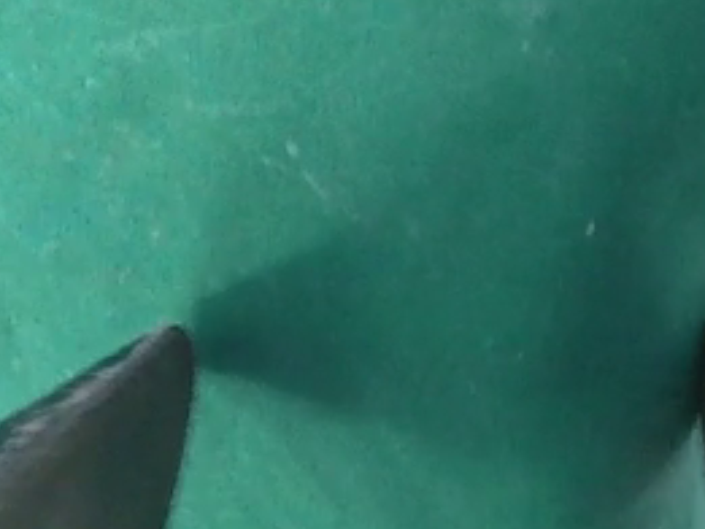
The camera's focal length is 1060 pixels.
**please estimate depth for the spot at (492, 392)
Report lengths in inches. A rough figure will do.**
5

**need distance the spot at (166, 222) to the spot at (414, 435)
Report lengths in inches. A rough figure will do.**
2

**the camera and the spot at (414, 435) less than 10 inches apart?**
yes

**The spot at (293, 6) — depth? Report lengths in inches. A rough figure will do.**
5

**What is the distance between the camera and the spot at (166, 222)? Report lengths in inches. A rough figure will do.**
6

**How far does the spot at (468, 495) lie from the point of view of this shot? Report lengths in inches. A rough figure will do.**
6

